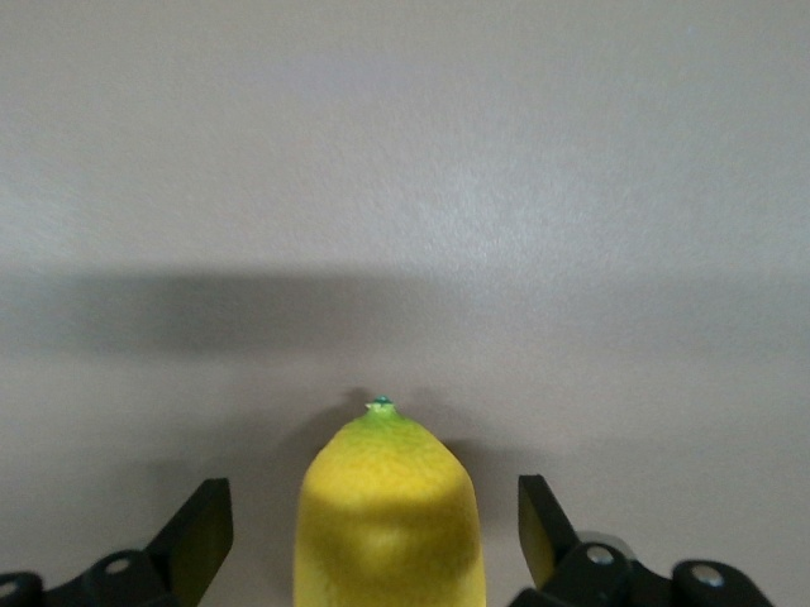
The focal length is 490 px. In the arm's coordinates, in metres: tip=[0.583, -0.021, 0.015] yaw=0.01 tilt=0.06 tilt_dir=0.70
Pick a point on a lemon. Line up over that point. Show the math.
Lemon: pixel (389, 530)
Spot straight below the gripper: (375, 483)
Offset right in the image ≈ 0.004 m
Offset up in the image ≈ 0.004 m
Image right, in the arm's axes = (cos(yaw), sin(yaw)) = (cos(0.01), sin(0.01)) = (1.000, 0.010)
Image up, in the arm's axes = (-sin(yaw), cos(yaw)) = (-0.010, 1.000)
Move = offset right · image right + offset up · image up = 0.004 · (1.000, 0.010) + 0.004 · (-0.010, 1.000) = (0.004, 0.004) m
Target = tip + move = (0.583, -0.021) + (0.004, 0.004) = (0.587, -0.017) m
Length of the move = √(0.004² + 0.004²) = 0.006 m
Lined up before the move (within 0.02 m)? 0.006 < 0.02, so yes
